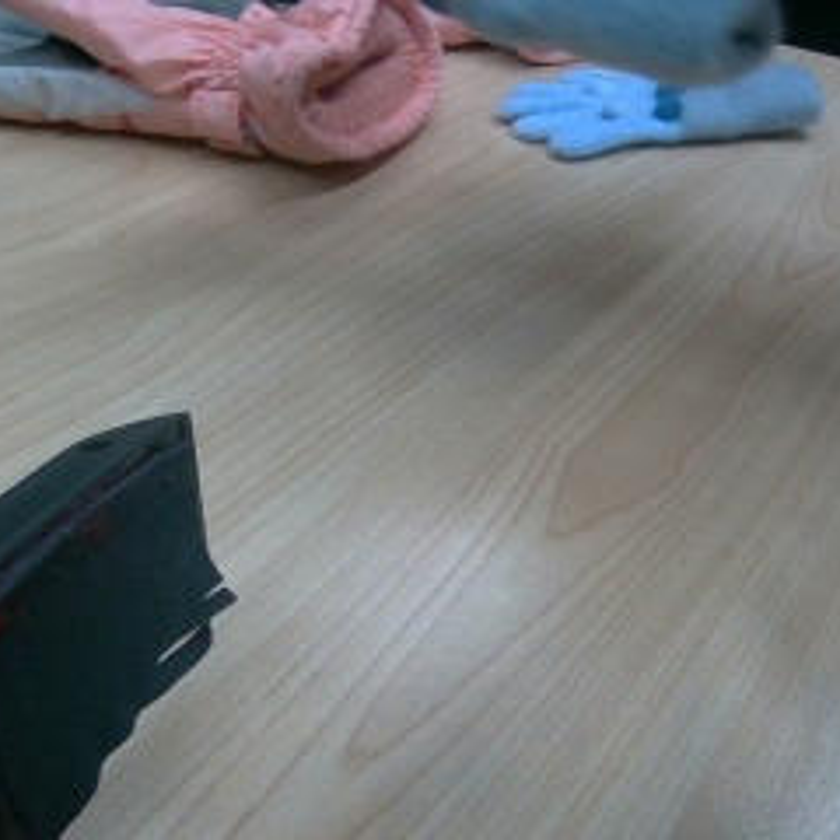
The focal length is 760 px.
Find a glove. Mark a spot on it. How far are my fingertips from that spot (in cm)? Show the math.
Where the fingertips would meet: pixel (569, 471), depth ≈ 11.4 cm
Glove: pixel (600, 113), depth ≈ 31.5 cm
Forward = object depth − fingertip depth = 31.5 − 11.4 = 20.1 cm
Right of the fingertips ≈ 3.0 cm
Down from the fingertips ≈ -13.5 cm
Straight-line distance = √(forward² + right² + down²) = √(20.1² + 3.0² + (-13.5)²) = 24.4 cm
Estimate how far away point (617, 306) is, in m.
0.22
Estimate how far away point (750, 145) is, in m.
0.32
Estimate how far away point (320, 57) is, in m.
0.25
